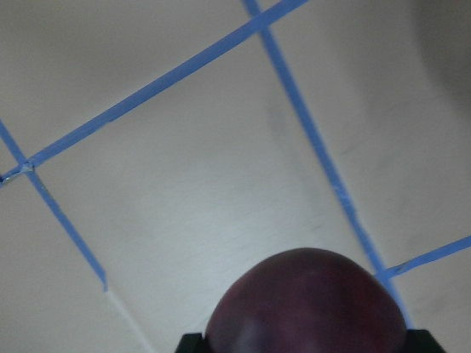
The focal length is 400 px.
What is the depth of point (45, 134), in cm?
34.3
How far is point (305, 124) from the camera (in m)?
0.32
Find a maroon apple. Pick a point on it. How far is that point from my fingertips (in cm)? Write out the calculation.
Where the fingertips would meet: pixel (303, 346), depth ≈ 16.0 cm
Maroon apple: pixel (305, 333), depth ≈ 12.7 cm
Forward = object depth - fingertip depth = 12.7 - 16.0 = -3.3 cm
Right of the fingertips ≈ -0.2 cm
Down from the fingertips ≈ -1.6 cm
Total distance = √(forward² + right² + down²) = √((-3.3)² + (-0.2)² + (-1.6)²) = 3.7 cm
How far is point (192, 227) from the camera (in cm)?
35.9
